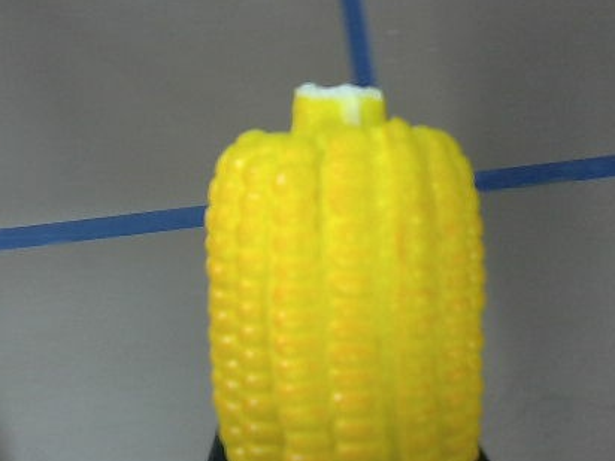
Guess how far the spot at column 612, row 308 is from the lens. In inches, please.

Looks like 12.6 in.

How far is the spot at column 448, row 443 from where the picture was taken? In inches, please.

Close to 4.9 in.

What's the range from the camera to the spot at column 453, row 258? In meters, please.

That's 0.126 m.

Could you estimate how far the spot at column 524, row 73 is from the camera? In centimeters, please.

31.8 cm.

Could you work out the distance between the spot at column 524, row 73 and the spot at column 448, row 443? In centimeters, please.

23.4 cm

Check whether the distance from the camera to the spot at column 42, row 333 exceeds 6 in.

yep

